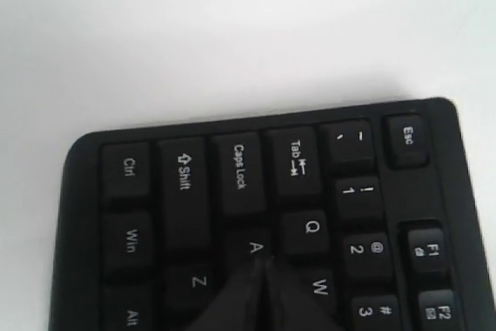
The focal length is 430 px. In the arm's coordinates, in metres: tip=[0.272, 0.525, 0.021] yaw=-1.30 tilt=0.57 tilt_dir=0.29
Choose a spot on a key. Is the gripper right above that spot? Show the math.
Key: pixel (257, 247)
Going straight down, the gripper lands at: (260, 306)
Gap right in the picture ≈ -0.002 m
Gap up in the picture ≈ 0.019 m
Picture right, in the arm's axes = (cos(yaw), sin(yaw)) = (cos(-1.30), sin(-1.30)) = (0.267, -0.964)
Picture up, in the arm's axes = (-sin(yaw), cos(yaw)) = (0.964, 0.267)
Move = gap right × picture right + gap up × picture up = -0.002 × (0.267, -0.964) + 0.019 × (0.964, 0.267) = (0.018, 0.007) m
Goal = tip + move = (0.272, 0.525) + (0.018, 0.007) = (0.290, 0.532) m
Length of the move = √(0.018² + 0.007²) = 0.019 m
Lined up (within 0.02 m)? 0.019 < 0.02, so yes
